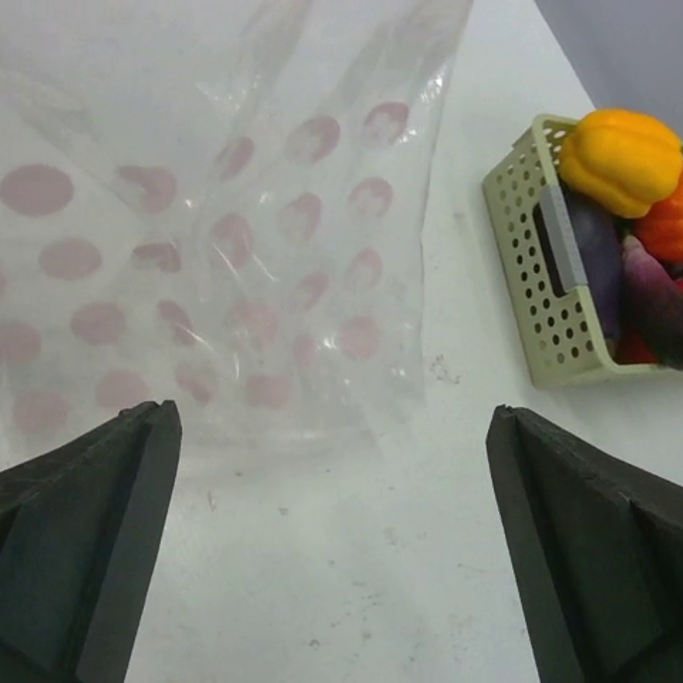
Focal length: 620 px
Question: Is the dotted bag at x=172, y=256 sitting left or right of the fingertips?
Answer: Should be left.

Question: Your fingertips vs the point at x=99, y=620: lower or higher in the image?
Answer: The fingertips are higher in the image.

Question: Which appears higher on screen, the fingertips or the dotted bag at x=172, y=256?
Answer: The dotted bag at x=172, y=256 is higher in the frame.

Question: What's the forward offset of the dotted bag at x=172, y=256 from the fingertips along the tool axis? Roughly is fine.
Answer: The dotted bag at x=172, y=256 is 0.22 metres ahead.

